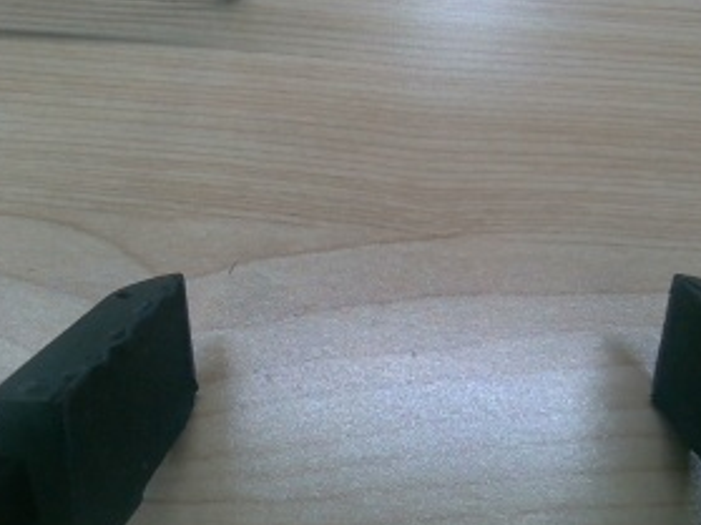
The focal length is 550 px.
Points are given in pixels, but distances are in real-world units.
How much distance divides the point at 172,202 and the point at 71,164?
0.027m

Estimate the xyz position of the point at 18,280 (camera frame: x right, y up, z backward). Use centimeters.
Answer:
(-6.8, -0.4, -11.6)

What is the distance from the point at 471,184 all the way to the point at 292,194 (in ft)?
0.133

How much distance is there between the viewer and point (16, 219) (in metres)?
0.123

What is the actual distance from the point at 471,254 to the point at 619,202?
3.7 centimetres

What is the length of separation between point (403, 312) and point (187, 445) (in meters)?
0.047

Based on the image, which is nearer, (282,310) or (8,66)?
(282,310)

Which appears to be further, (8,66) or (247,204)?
(8,66)

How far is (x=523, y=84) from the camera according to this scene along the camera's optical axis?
5.40 inches

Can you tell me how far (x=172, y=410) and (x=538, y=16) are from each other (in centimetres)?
13.6

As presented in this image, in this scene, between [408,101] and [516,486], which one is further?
[408,101]

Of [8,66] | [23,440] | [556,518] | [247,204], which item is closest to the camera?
[23,440]

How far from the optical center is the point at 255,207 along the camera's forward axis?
123mm

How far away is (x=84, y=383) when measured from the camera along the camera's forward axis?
0.204 ft

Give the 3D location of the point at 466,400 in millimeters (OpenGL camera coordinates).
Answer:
(22, -26, -101)

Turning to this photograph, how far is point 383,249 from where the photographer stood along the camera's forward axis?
4.58 inches

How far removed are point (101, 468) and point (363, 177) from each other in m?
0.081

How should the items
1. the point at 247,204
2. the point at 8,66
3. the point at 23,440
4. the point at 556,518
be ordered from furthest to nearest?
the point at 8,66
the point at 247,204
the point at 556,518
the point at 23,440

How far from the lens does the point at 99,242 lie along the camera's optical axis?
0.119 metres

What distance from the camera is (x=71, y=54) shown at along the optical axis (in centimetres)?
14.8

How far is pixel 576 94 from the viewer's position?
0.444 feet

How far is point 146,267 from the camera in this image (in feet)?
0.381

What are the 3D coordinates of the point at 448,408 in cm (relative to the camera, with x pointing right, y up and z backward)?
(1.8, -2.7, -10.0)
